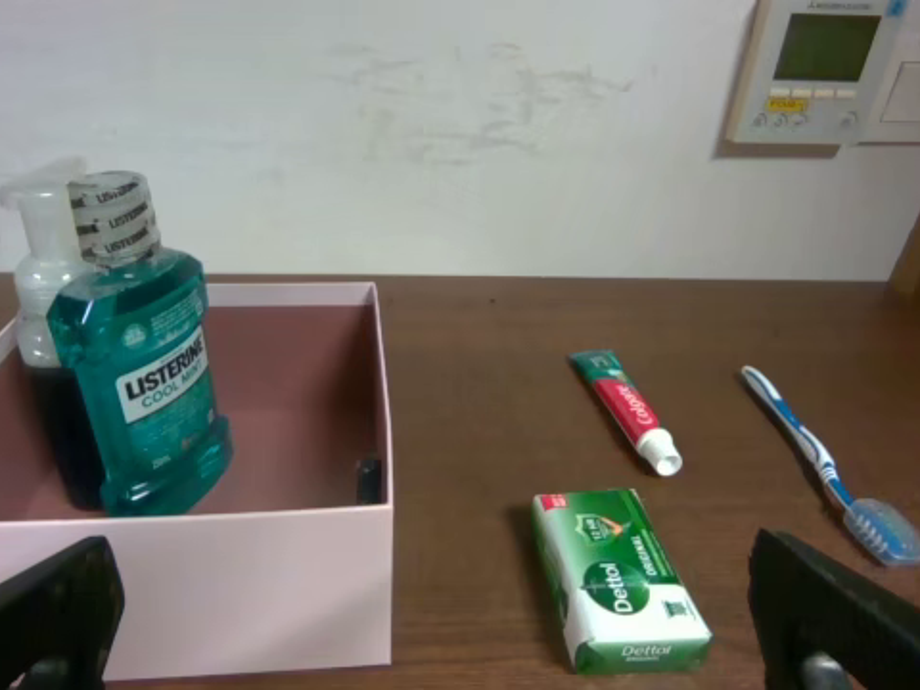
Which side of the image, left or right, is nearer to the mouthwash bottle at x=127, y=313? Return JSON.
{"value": "left"}
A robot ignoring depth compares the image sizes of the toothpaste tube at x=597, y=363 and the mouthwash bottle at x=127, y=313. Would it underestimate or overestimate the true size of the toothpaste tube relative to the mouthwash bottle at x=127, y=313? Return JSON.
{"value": "underestimate"}
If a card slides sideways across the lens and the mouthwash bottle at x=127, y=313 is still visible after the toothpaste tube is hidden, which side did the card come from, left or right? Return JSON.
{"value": "right"}
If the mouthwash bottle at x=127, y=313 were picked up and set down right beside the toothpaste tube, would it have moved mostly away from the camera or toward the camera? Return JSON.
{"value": "away from the camera"}
